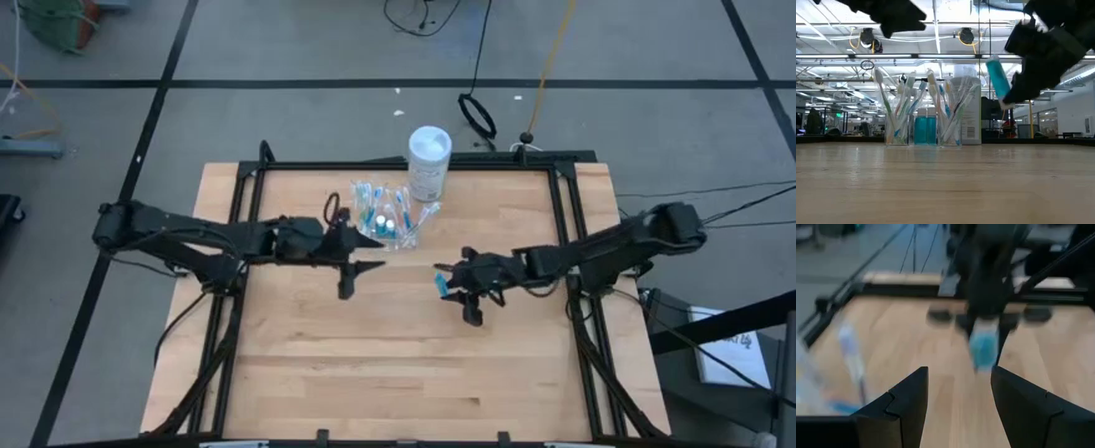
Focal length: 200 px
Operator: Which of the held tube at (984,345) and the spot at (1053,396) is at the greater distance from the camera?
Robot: held tube at (984,345)
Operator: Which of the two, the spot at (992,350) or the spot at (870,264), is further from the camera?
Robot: spot at (870,264)
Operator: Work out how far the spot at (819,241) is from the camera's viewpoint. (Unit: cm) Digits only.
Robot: 374.7
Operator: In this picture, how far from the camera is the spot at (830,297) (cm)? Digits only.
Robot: 58.1
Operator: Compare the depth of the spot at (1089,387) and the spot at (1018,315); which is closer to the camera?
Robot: spot at (1018,315)
